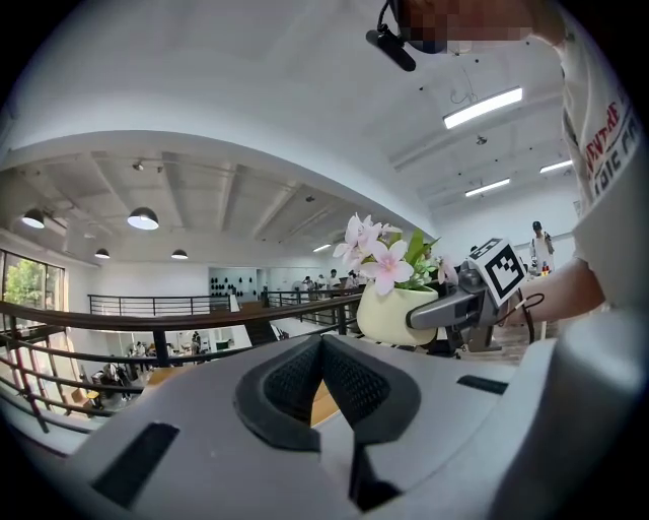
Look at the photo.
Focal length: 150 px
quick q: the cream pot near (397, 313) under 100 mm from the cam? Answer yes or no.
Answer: No.
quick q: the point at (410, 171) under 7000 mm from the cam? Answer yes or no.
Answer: Yes.
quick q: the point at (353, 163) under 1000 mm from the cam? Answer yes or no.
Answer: No.
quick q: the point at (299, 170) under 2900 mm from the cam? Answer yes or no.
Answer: Yes.
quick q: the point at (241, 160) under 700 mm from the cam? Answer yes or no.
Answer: No.
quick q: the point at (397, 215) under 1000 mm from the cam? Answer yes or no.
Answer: No.
